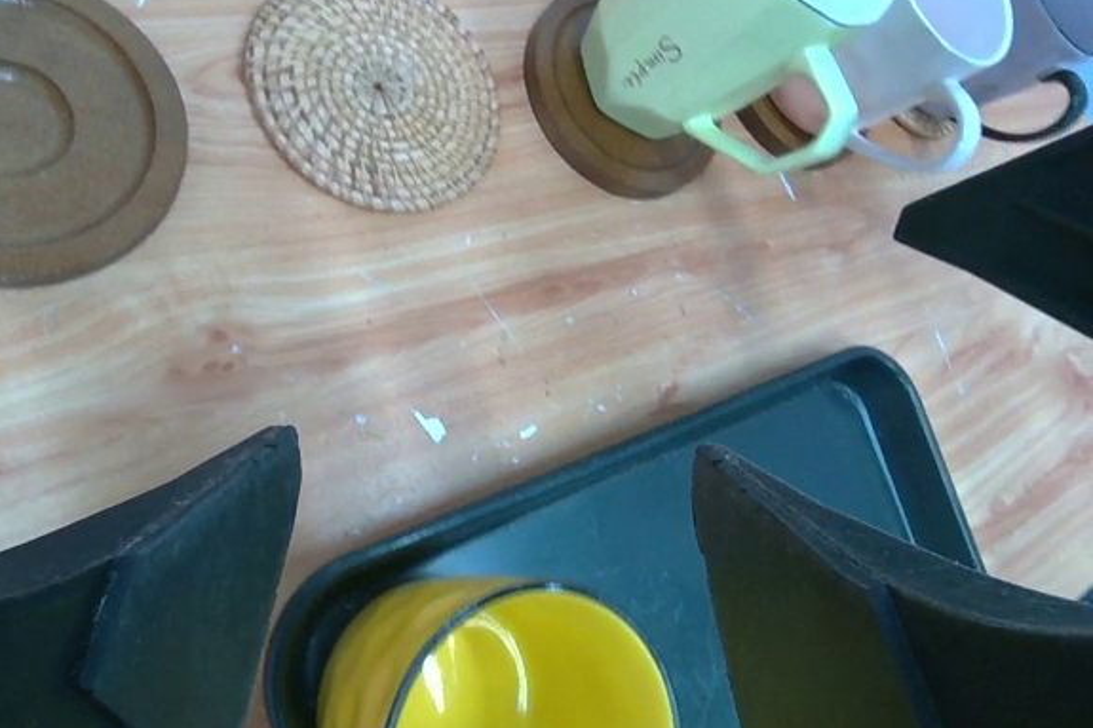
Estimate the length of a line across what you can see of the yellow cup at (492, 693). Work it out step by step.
True span: about 10.5 cm
Edge pixels: (320, 693), (670, 693)
Span in pixels = 670 - 320 = 350 px
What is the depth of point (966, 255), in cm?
22.4
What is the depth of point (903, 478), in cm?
39.0
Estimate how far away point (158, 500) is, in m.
0.102
